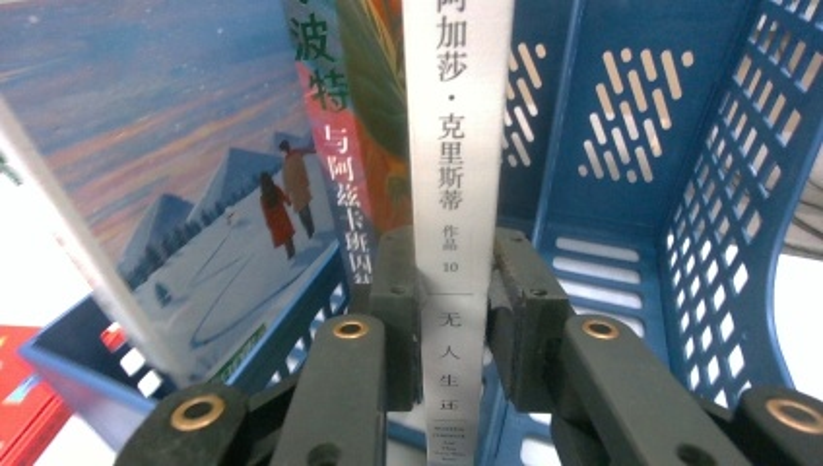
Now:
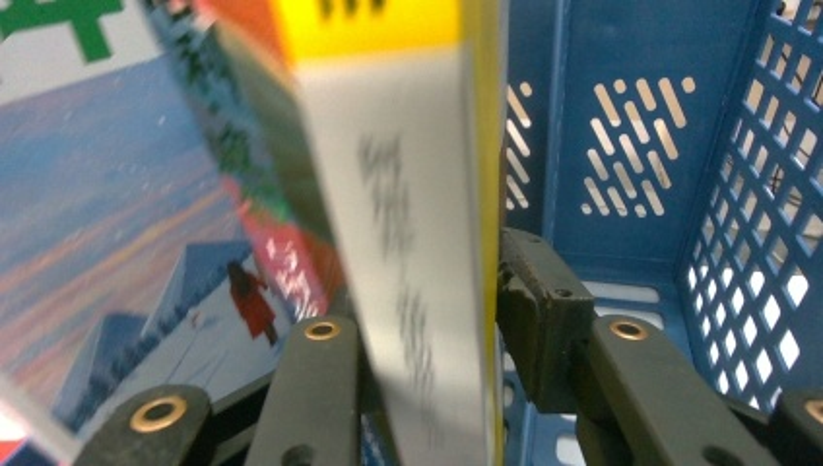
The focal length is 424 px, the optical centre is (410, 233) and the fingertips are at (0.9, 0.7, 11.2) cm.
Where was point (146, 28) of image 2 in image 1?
out of view
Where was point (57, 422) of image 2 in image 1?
[120, 275]
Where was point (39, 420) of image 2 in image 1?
[108, 270]
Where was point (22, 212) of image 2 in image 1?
[109, 87]
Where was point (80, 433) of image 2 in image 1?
[136, 291]
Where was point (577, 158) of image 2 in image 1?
[580, 121]
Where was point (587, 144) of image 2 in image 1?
[590, 108]
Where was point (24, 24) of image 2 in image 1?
out of view
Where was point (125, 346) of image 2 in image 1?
[175, 226]
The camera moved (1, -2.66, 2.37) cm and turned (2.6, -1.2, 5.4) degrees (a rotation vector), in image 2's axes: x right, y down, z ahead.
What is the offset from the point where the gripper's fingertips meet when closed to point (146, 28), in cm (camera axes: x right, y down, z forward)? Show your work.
In image 1: out of view, so can't triangulate
Depth ≈ 14.8 cm
Right of the camera ≈ -9.3 cm
Down from the camera ≈ -7.3 cm
Offset = (right, down, depth) - fingertips = (-9.3, -7.3, 14.8) - (0.9, 0.7, 11.2) = (-10.2, -8.0, 3.6) cm
Between the fingers? no
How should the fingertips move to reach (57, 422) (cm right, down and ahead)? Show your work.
In image 1: (120, 275)
Lens distortion: small
Corrected for the turn = (120, 275) rotated by (-2.6, 1.2, -5.4) degrees = (137, 320)
Parallax in y = 320 - 422 = -102 px
Pixels from centre = 320 - 233 = 87 px
Depth = (focal length × move down - pixels from centre × move ahead) / parallax = (424 × (-2.66) - 87 × 2.37) / (-102) = (-1127.84 - 206.19) / (-102) = -1334.03 / (-102) = 13.1 cm
Right of the camera = (x - centre x) × depth / focal length = (57 - 410) × 13.1 / 424 = -10.9 cm
Down from the camera = (y - centre y) × depth / focal length = (422 - 233) × 13.1 / 424 = 5.8 cm
Offset = (right, down, depth) - fingertips = (-10.9, 5.8, 13.1) - (0.9, 0.7, 11.2) = (-11.8, 5.1, 1.9) cm
Between the fingers? no
